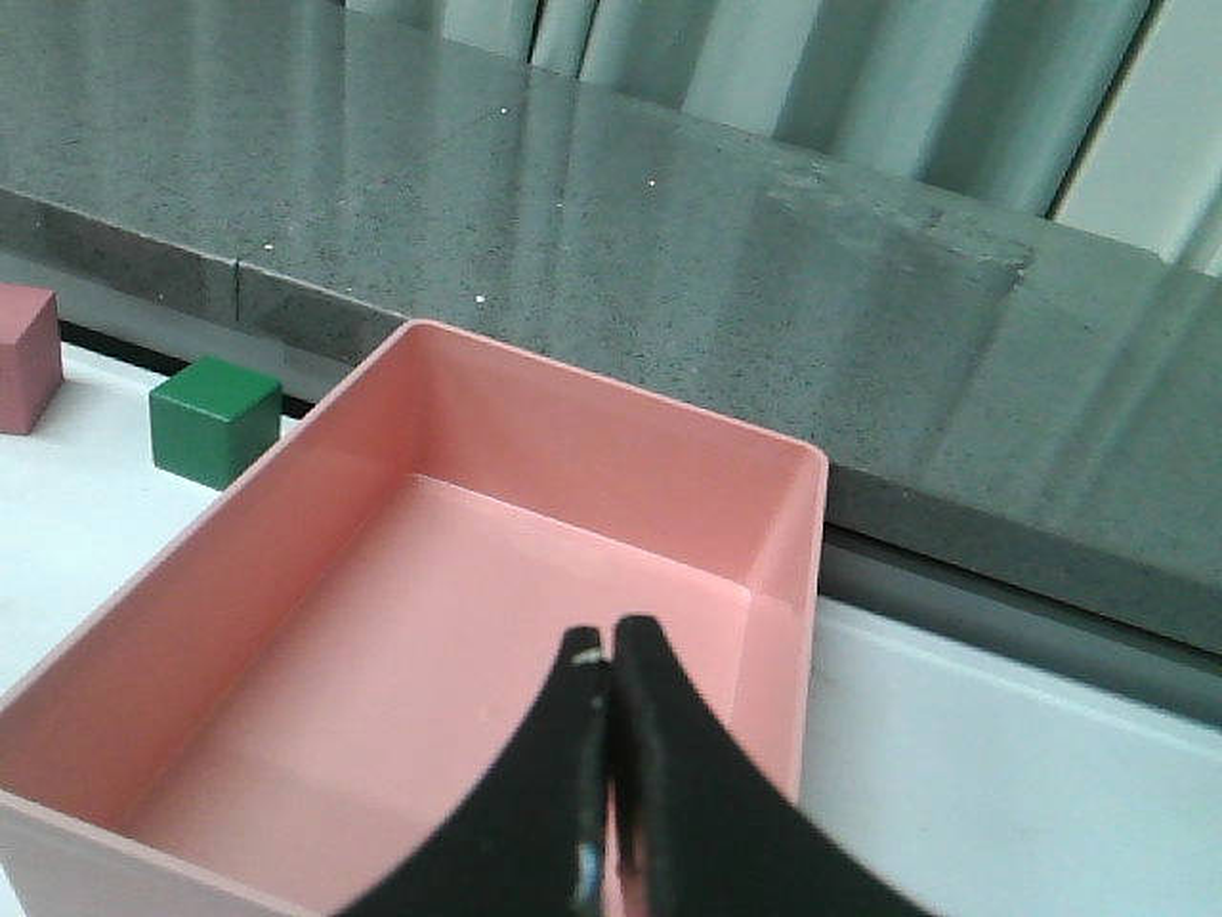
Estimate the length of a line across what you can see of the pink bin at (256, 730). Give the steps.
Real size ≈ 26.6 cm
Edges: (90, 618), (812, 618)
Size in pixels = 812 - 90 = 722 px
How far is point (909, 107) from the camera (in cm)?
104.6
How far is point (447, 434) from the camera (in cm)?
53.6
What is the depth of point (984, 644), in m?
0.544
